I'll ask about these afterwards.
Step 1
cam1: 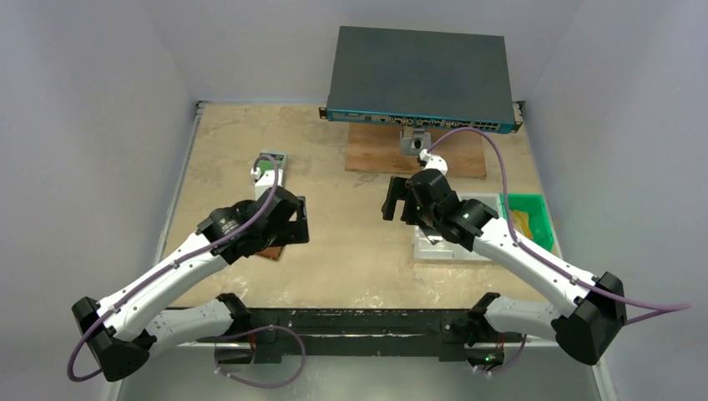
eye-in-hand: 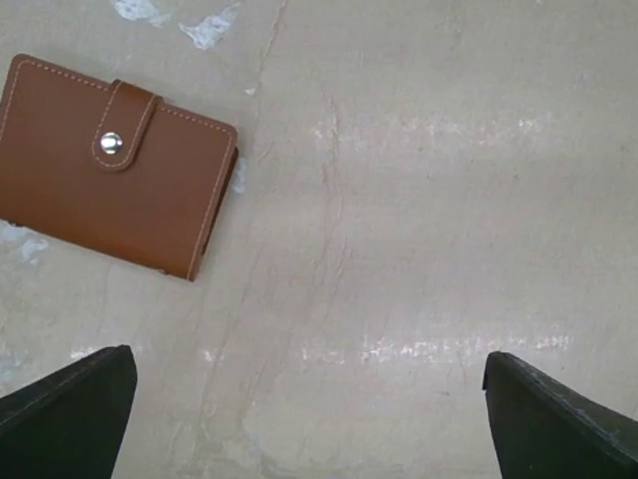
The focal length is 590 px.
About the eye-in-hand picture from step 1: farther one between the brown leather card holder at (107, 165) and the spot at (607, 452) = brown leather card holder at (107, 165)
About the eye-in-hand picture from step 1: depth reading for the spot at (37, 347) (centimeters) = 31
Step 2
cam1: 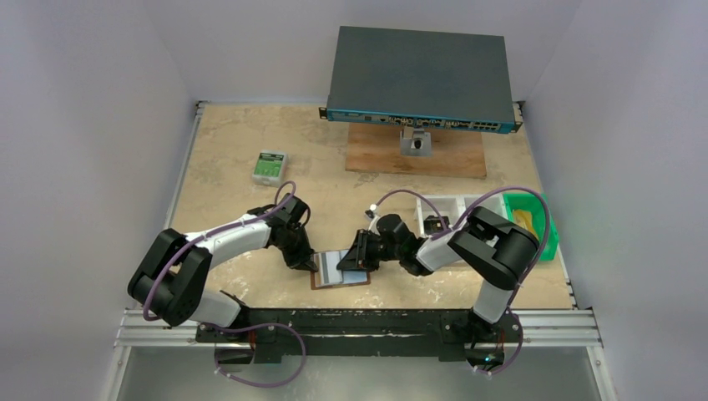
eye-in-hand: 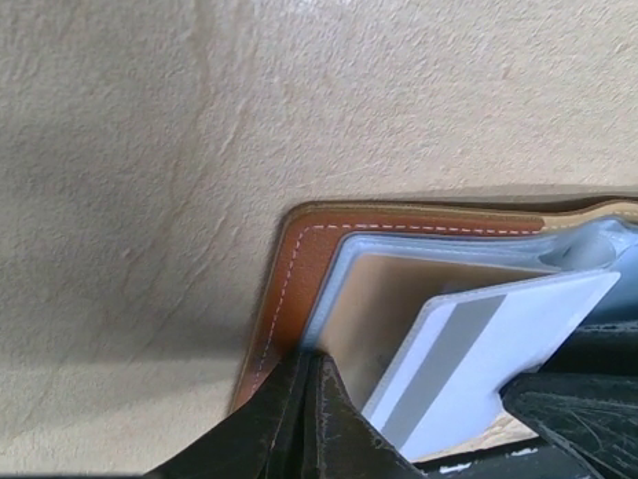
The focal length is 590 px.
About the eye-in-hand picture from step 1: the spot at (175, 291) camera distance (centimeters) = 31
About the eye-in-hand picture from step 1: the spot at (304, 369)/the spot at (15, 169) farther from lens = spot at (304, 369)
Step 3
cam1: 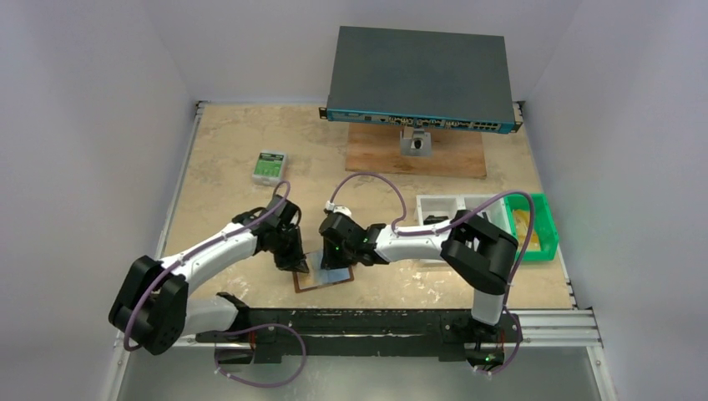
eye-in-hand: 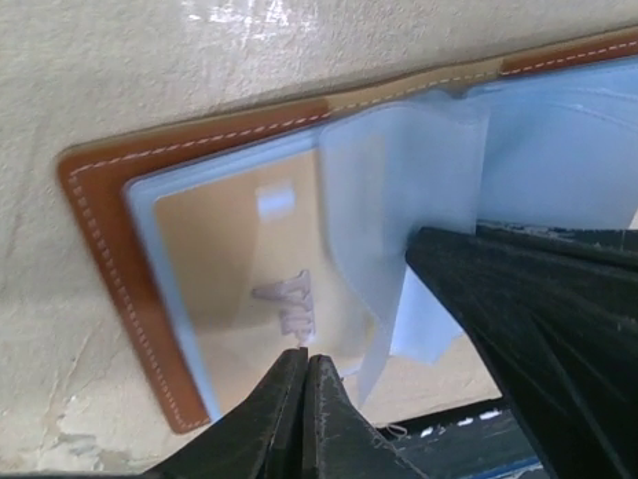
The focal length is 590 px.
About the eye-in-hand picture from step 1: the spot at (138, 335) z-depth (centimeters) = 31
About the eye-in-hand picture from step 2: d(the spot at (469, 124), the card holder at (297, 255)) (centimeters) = 4
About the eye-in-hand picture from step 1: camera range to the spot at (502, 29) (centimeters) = 30
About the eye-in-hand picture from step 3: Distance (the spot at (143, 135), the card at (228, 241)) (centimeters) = 4
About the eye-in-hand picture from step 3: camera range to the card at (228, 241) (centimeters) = 15
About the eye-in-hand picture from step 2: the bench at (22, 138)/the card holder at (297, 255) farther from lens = card holder
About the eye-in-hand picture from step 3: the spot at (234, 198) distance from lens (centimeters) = 14
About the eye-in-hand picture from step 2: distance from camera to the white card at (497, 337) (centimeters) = 15
